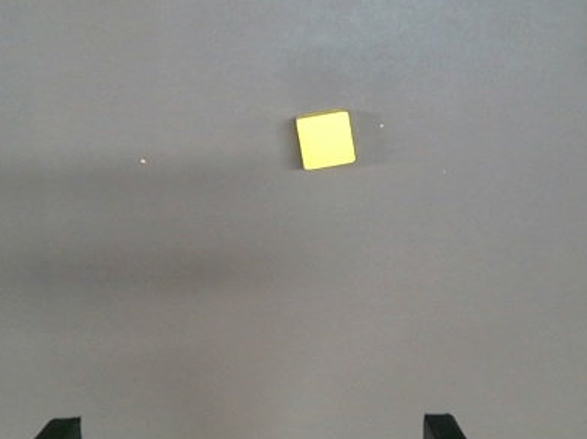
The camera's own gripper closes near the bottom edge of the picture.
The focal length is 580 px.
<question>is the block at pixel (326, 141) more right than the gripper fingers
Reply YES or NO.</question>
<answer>YES</answer>
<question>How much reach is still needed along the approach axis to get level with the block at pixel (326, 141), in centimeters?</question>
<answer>39.9 centimeters</answer>
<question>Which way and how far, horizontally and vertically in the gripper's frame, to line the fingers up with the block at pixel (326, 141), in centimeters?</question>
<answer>4.7 centimeters right; 8.5 centimeters up</answer>
